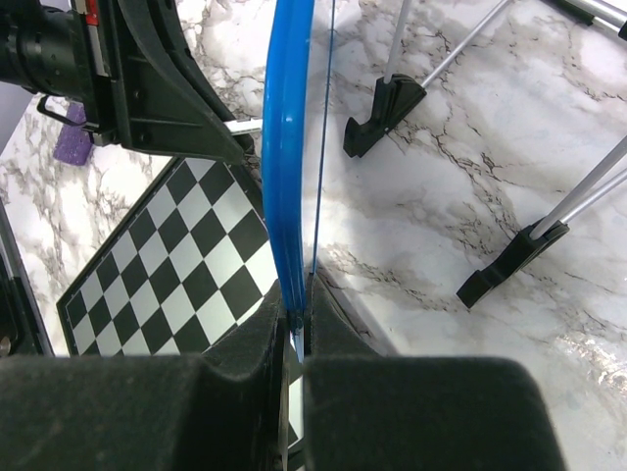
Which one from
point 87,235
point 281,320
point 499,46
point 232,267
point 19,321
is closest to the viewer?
point 281,320

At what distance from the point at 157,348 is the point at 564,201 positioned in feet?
1.199

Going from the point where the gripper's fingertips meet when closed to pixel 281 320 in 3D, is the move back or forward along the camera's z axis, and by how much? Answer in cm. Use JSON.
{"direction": "back", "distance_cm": 4.5}

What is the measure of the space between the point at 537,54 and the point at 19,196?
745 millimetres

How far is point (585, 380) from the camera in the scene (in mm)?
223

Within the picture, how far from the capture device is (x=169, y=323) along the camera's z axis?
0.372m

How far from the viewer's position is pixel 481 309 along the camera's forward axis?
0.257m

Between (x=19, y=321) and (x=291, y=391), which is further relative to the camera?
(x=19, y=321)

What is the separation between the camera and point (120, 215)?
1.567 feet

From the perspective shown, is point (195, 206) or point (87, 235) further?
point (87, 235)

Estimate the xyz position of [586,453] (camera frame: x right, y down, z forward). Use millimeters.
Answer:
(155, 124, 218)

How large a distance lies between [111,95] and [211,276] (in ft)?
0.554

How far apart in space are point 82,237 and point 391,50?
453mm

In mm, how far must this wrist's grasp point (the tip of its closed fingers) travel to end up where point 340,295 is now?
166

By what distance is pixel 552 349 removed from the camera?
0.234 metres

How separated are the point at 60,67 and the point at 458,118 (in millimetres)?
280

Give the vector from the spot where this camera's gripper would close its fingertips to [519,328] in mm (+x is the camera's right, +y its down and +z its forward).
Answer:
(136, 38, 95)

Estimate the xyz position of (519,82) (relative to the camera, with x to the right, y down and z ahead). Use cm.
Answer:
(14.3, -10.8, 26.7)

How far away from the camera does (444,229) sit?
278 millimetres

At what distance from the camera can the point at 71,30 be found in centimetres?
22.9

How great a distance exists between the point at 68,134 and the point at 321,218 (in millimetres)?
406

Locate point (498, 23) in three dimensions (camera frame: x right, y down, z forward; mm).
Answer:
(135, -158, 281)

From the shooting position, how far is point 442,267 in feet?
0.901

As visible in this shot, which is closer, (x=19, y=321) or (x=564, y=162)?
(x=564, y=162)

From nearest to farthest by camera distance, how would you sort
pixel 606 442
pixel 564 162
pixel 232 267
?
pixel 606 442 < pixel 564 162 < pixel 232 267

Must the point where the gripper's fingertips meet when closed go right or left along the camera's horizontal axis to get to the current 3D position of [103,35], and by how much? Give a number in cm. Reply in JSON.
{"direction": "left", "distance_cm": 12.2}

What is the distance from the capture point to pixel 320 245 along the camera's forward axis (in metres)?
0.327
